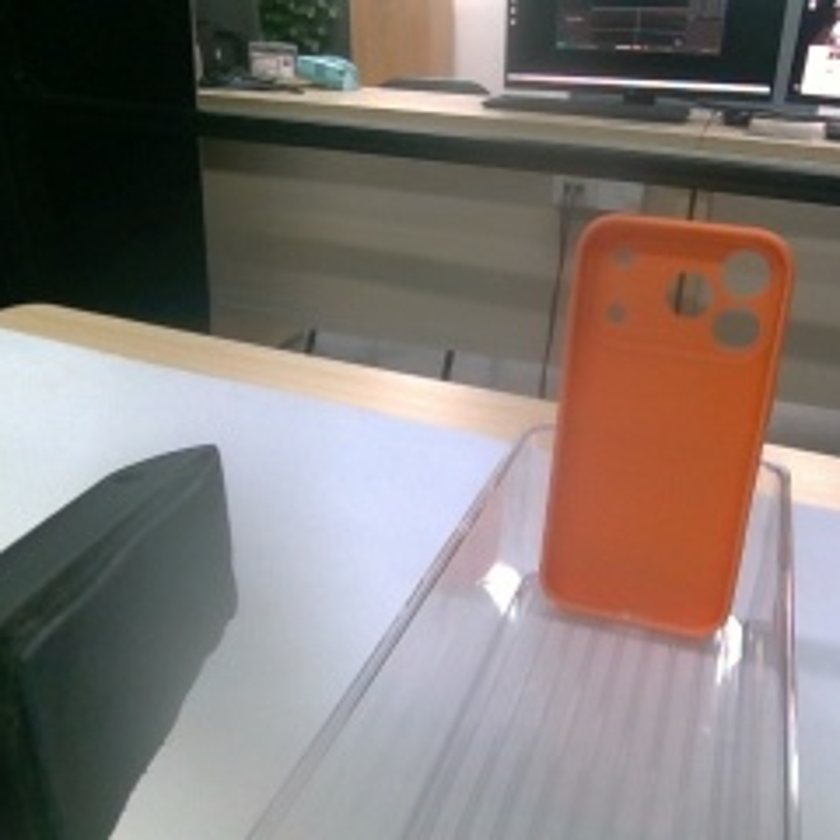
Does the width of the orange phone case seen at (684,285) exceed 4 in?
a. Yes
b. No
b
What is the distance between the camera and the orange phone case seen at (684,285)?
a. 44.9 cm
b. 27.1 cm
b
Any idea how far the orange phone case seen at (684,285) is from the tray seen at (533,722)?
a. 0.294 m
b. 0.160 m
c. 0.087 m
b
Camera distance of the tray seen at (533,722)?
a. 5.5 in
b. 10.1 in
b
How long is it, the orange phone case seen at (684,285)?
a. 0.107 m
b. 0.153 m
b
